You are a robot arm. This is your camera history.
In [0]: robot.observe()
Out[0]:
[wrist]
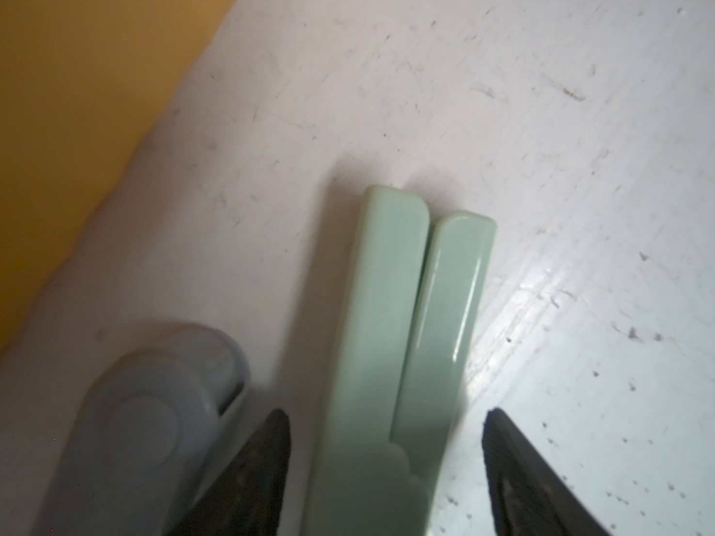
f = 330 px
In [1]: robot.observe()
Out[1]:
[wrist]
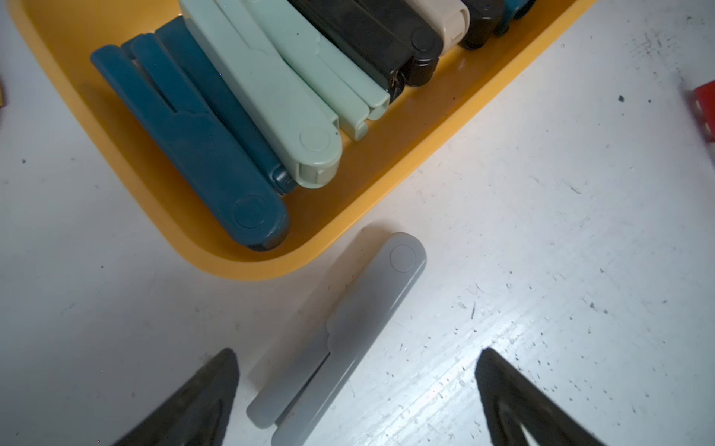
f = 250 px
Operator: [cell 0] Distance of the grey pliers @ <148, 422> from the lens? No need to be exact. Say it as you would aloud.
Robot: Seven centimetres.
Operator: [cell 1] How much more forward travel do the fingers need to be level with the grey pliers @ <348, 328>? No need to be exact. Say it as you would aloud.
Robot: Four centimetres.
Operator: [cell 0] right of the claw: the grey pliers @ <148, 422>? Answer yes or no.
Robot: No.
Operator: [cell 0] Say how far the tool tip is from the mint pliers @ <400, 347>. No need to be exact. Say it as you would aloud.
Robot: Three centimetres.
